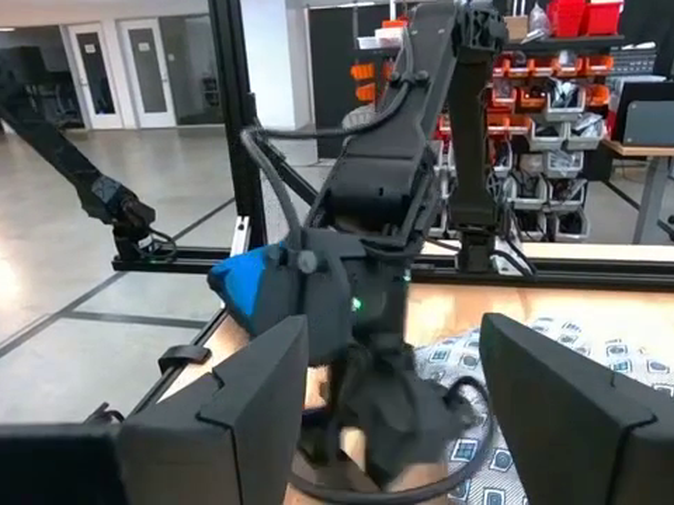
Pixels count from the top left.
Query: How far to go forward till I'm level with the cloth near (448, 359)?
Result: Roughly 29.0 centimetres.
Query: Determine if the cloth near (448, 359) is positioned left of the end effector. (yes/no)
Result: No.
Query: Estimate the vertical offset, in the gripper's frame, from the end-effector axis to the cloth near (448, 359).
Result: Down: 20.2 centimetres.
